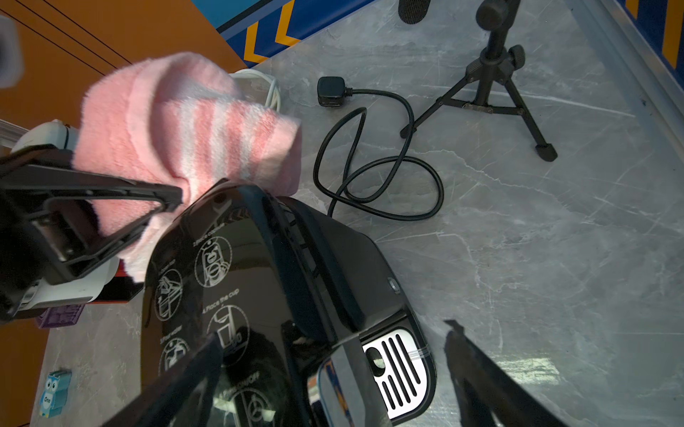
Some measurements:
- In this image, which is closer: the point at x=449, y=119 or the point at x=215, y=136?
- The point at x=215, y=136
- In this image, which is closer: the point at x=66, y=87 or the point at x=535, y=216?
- The point at x=535, y=216
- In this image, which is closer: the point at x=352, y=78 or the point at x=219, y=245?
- The point at x=219, y=245
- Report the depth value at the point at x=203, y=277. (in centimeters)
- Around 11.8 cm
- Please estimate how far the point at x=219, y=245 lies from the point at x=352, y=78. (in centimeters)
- Around 39.0 cm
